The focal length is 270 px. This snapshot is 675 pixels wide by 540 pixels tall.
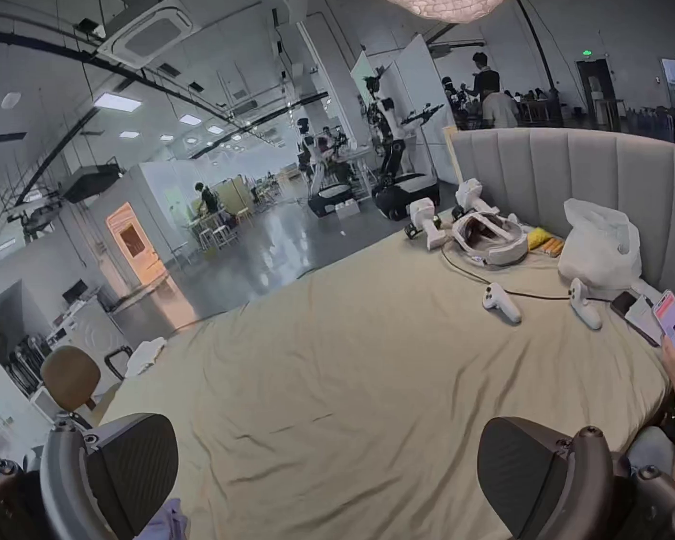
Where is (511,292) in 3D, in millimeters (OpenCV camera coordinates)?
(464, 55, 630)

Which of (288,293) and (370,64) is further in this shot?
(370,64)

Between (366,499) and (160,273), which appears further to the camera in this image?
(160,273)

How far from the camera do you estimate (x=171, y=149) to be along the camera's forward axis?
6276 millimetres

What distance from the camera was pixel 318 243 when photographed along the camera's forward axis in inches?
129.73

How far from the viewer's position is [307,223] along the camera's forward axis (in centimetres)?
443.6

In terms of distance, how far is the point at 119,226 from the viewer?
583.7 cm

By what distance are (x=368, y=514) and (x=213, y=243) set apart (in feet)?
21.801

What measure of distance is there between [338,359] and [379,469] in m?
0.325

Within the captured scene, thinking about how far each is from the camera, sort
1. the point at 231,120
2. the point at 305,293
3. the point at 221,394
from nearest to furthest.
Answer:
the point at 221,394 → the point at 305,293 → the point at 231,120

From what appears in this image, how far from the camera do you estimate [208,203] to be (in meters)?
6.348

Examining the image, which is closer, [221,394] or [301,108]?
[221,394]

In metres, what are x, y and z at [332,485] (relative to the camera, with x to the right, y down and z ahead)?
(-0.006, 0.382, 0.382)

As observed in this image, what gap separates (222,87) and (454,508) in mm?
8649

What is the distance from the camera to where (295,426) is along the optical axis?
1.742 ft

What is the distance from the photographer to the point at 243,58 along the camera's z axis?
18.603ft

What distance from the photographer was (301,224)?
4.461 meters

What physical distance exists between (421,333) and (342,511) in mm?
448

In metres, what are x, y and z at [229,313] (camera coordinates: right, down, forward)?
(-0.516, 0.206, 1.222)

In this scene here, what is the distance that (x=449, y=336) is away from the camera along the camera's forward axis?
0.603 meters

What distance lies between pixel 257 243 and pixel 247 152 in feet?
11.452

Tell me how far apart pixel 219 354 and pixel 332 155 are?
3842 mm

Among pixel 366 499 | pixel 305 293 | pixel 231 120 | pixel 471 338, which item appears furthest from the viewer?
pixel 231 120
